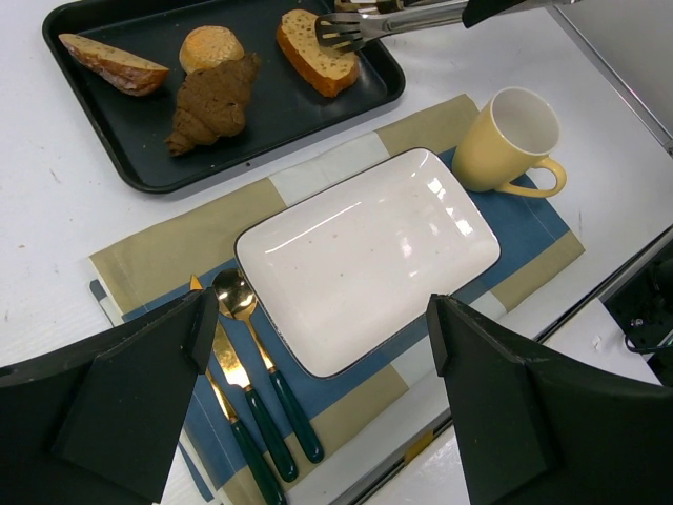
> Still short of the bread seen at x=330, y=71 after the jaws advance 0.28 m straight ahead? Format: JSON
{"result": true}
